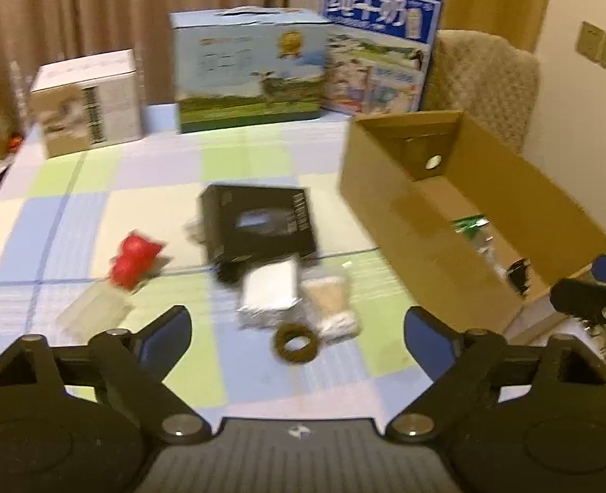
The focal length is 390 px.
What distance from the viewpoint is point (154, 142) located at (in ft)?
2.098

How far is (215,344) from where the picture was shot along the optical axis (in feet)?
1.279

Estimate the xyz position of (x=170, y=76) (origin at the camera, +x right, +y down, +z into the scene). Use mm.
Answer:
(-542, -685, 1437)

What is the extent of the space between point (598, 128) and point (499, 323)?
786mm

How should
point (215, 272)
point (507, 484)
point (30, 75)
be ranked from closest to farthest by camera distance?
point (507, 484) → point (215, 272) → point (30, 75)

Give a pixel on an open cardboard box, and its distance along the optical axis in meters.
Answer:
(536, 204), 0.474 meters

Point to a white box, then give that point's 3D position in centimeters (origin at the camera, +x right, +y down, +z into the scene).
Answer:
[87,103], at (-35.4, -22.8, 54.6)

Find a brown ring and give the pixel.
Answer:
[297, 343]

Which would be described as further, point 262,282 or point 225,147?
point 225,147

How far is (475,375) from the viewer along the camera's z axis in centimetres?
7.8

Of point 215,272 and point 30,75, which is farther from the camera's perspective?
point 30,75

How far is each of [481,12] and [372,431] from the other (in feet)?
3.311

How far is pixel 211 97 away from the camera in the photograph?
63.7 cm

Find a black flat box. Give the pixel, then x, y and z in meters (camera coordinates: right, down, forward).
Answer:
(259, 225), at (-0.047, -0.023, 0.422)

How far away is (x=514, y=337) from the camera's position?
0.348 metres

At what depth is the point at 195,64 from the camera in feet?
1.909

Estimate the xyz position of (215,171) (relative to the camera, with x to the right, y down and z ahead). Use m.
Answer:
(-0.137, -0.115, 0.597)

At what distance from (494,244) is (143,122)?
0.650 meters

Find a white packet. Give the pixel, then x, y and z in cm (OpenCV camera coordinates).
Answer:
(269,288), at (-3.5, 4.4, 41.0)

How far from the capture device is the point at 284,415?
13.47 inches

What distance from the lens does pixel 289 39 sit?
60.8 cm

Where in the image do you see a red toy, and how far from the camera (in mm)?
[135, 259], 416 mm

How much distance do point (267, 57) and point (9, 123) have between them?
973mm
